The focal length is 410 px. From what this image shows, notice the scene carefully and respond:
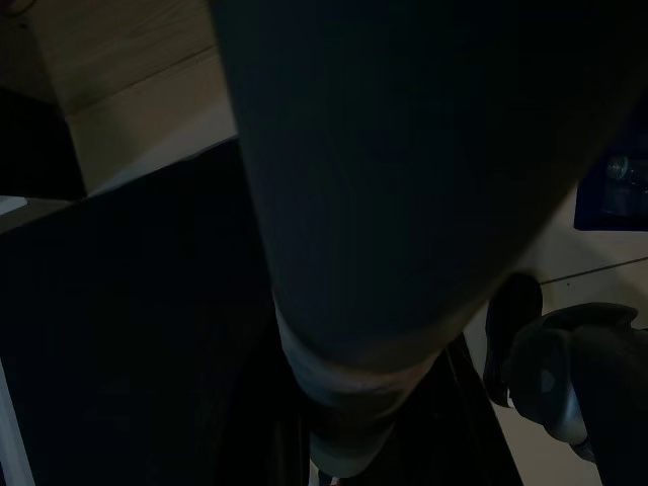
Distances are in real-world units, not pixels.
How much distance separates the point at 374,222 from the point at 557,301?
2.021 feet

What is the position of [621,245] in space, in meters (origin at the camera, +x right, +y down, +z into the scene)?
(0.387, 0.004, 0.541)

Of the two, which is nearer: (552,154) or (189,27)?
(552,154)

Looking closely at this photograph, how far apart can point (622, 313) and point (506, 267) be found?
1.121 feet

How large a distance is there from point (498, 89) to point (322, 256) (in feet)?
0.085

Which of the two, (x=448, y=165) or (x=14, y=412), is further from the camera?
(x=14, y=412)

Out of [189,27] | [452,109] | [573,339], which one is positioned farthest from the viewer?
[189,27]

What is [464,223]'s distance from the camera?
1.70 inches

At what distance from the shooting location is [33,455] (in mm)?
789

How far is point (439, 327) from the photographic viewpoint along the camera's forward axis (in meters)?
0.056

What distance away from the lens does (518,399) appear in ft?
1.058

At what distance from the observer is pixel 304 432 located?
2.57 inches

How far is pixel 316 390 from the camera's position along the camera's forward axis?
0.211 ft

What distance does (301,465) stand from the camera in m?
0.063

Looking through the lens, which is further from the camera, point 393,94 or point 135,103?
point 135,103

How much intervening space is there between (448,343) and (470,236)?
0.080ft

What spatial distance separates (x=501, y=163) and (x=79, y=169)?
2.730ft

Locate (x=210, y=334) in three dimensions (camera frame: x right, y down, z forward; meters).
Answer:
(-0.191, 0.148, 0.658)

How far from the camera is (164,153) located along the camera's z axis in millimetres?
676

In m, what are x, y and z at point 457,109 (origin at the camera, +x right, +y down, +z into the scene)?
(0.012, -0.012, 0.037)

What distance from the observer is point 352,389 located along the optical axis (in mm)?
63

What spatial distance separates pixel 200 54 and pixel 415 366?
0.700 metres

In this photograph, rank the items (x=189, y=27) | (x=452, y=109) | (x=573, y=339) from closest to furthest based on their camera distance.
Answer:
(x=452, y=109)
(x=573, y=339)
(x=189, y=27)
